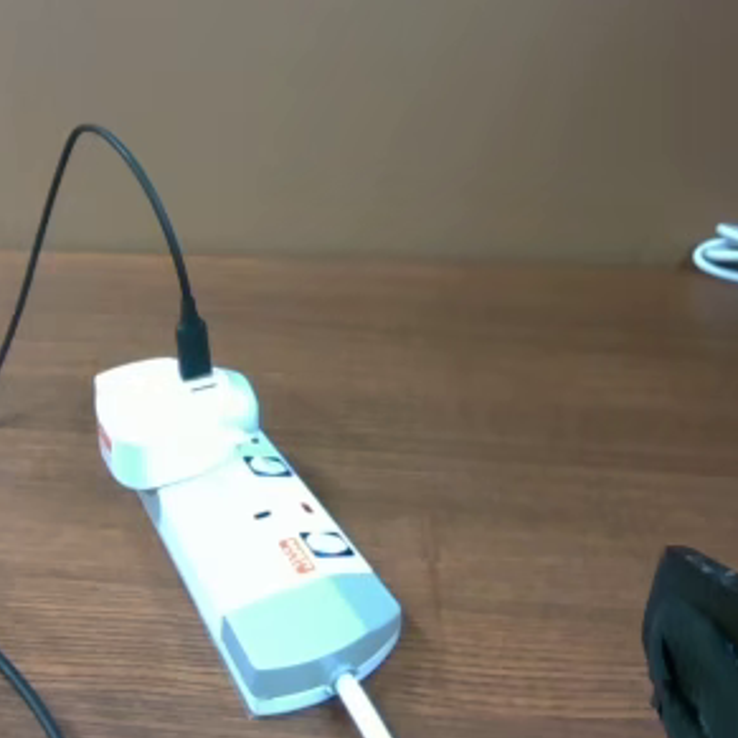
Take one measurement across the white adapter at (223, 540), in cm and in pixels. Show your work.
True span ≈ 6.5 cm
Edges: (178, 567), (307, 492)
Span in pixels = √((307 - 178)² + (567 - 492)²) = 149 px
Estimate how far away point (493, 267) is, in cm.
63.0
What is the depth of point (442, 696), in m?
0.292
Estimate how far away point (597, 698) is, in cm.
29.1
